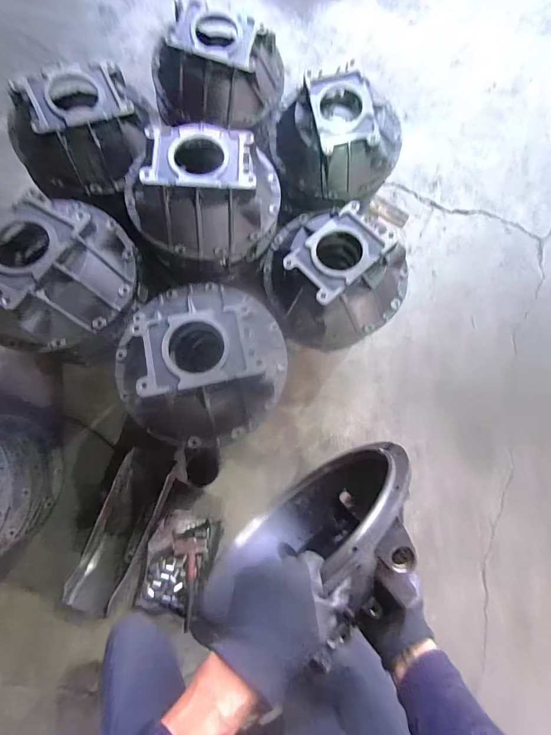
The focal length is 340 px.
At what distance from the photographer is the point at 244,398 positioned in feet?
2.399

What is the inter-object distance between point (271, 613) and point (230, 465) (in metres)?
0.837

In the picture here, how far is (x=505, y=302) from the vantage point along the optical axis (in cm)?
128.3

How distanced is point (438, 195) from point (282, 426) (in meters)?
1.105

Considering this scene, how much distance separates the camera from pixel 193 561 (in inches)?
42.92

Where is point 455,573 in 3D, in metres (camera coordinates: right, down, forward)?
(0.579, 0.662, 1.107)

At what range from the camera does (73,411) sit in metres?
1.183

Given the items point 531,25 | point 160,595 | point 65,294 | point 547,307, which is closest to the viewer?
point 65,294

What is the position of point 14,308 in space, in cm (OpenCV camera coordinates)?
(-52.2, -11.8, 68.8)

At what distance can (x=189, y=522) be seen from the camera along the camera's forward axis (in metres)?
1.112

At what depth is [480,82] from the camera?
145.3 cm

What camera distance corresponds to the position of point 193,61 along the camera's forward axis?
3.000 ft

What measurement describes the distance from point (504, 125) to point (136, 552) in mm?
2084

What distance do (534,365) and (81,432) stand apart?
1.635 m

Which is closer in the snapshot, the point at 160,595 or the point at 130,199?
the point at 130,199

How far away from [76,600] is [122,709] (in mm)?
611

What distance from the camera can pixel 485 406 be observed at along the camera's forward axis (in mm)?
1237

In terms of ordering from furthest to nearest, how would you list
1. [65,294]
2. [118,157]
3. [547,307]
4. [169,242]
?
[547,307] > [118,157] > [169,242] > [65,294]

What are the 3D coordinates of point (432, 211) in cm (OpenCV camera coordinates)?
(60.4, -59.9, 132.3)

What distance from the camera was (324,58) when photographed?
1.450 metres

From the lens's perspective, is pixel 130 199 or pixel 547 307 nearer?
pixel 130 199

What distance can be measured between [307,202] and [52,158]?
69.8 centimetres

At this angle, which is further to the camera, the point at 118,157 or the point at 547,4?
the point at 547,4
